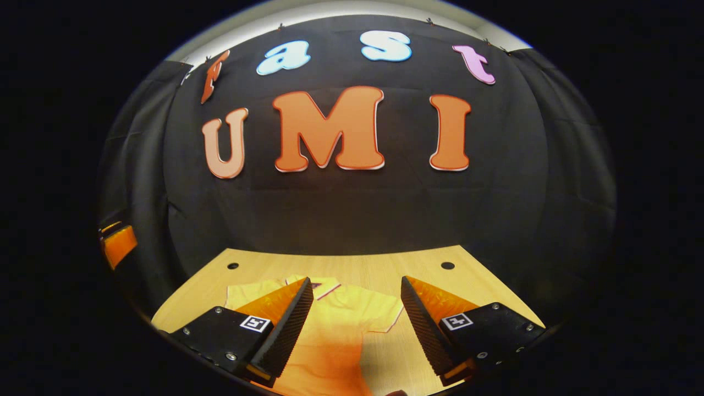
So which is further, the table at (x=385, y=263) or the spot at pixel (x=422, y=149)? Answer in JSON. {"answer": "table at (x=385, y=263)"}
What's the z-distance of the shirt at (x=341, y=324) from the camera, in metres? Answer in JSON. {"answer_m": 0.306}
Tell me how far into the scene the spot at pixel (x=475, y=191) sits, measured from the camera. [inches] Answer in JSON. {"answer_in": 21.5}
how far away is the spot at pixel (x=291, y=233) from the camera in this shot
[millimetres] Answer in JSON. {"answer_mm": 625}
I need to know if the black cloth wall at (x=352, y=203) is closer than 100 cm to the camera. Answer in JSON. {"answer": true}
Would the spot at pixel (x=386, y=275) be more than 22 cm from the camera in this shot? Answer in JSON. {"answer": true}
